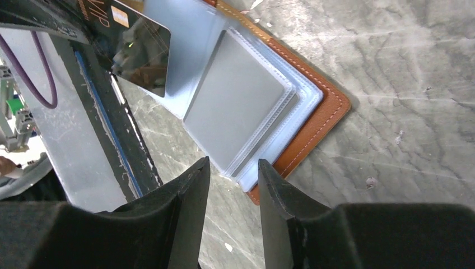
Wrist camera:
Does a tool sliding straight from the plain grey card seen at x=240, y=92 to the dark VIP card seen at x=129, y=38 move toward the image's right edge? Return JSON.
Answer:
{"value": "no"}
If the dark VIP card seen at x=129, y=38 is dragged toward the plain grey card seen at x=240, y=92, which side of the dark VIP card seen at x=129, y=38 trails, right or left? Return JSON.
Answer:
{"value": "left"}
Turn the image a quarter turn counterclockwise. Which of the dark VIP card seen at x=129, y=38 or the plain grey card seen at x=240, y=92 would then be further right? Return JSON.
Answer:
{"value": "the plain grey card"}
